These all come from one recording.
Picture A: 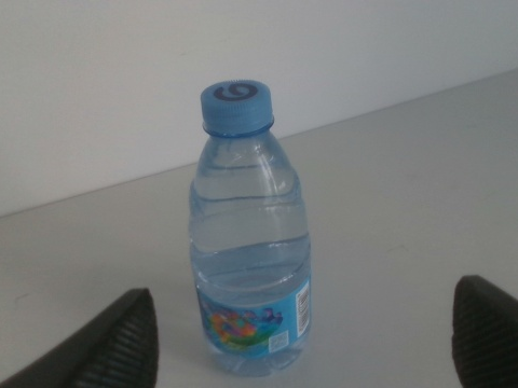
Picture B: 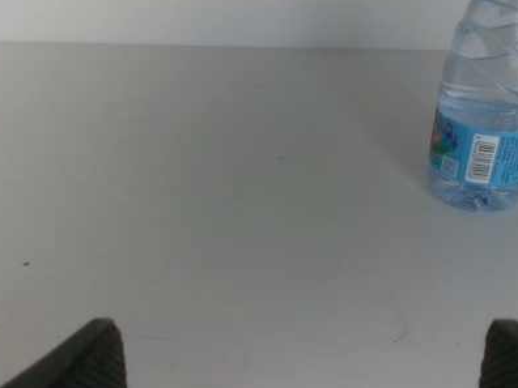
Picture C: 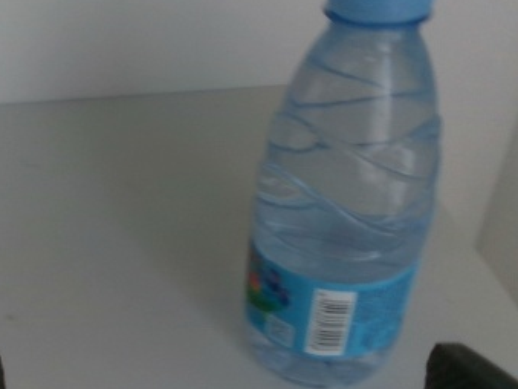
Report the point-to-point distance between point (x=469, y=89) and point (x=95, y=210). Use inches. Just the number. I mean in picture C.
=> 12.4
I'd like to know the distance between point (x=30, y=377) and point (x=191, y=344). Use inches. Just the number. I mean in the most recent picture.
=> 2.8
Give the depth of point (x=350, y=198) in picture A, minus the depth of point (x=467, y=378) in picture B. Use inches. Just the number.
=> 6.2
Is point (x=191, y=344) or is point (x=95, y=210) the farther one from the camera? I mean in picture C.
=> point (x=95, y=210)
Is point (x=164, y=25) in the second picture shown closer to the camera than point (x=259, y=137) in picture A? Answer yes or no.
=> No.
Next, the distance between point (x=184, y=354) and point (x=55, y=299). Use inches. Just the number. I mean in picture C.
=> 2.8
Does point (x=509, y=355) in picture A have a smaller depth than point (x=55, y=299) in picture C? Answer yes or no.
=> Yes.
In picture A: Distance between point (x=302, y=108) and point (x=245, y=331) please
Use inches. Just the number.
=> 12.7
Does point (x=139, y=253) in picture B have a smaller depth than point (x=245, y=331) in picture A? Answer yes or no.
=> No.
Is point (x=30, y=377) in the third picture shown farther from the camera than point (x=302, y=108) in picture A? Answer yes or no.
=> No.
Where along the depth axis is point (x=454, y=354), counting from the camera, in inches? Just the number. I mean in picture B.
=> 11.8
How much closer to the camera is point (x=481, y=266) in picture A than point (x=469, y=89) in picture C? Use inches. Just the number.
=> 7.9
